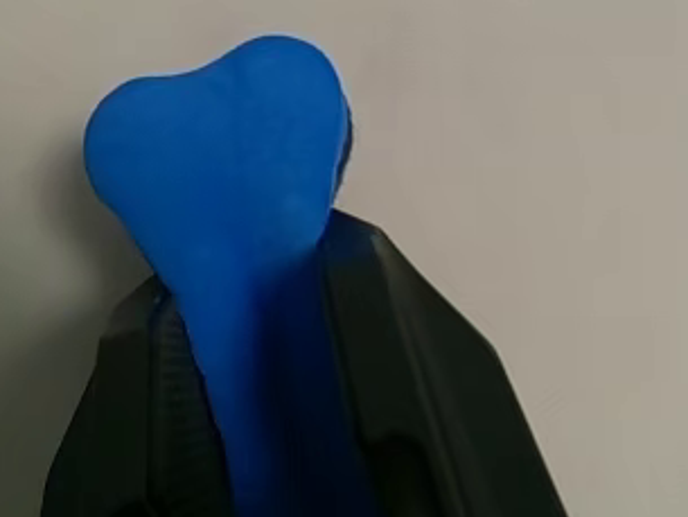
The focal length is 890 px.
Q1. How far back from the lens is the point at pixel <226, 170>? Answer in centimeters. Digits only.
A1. 12.3

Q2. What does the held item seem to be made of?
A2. Smooth plastic or rubber

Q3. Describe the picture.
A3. A smooth blue object with a rounded, two-lobed end like a bone is held between two black gripper jaws in front of a plain, pale surface.

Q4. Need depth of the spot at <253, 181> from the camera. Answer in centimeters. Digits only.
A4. 12.3

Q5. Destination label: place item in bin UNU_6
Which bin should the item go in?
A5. The item should go in bin UNU_6.

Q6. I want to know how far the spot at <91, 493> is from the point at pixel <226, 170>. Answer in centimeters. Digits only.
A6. 5.0

